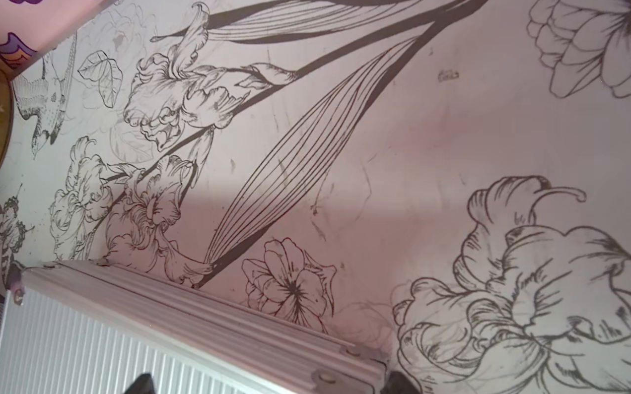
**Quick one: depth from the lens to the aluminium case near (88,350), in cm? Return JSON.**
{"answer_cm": 14.9}

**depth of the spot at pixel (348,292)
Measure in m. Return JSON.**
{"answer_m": 0.170}

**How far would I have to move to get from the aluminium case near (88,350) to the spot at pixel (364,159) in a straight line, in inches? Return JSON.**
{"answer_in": 6.4}

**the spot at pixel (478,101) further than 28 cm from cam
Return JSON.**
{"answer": false}

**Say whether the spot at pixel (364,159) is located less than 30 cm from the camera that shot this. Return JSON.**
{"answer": true}

